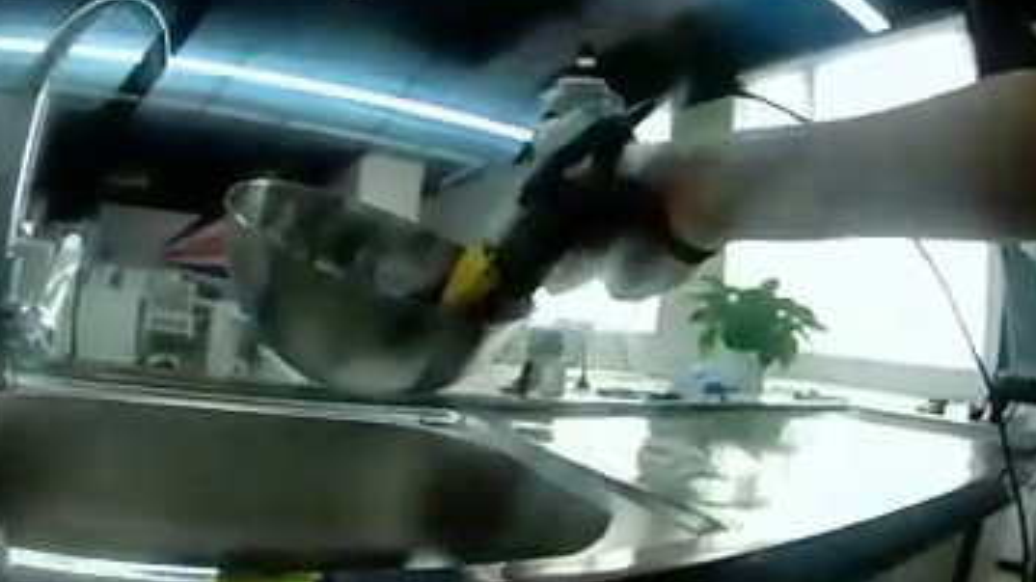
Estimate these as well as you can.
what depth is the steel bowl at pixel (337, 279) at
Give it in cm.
That's 31.7 cm.
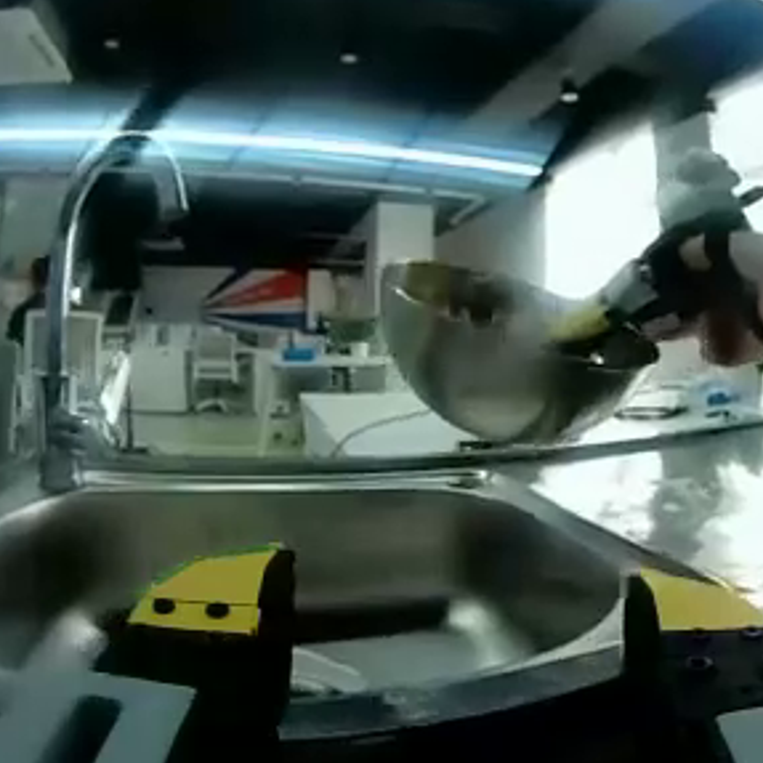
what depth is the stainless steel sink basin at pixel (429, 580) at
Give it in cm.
That's 50.8 cm.
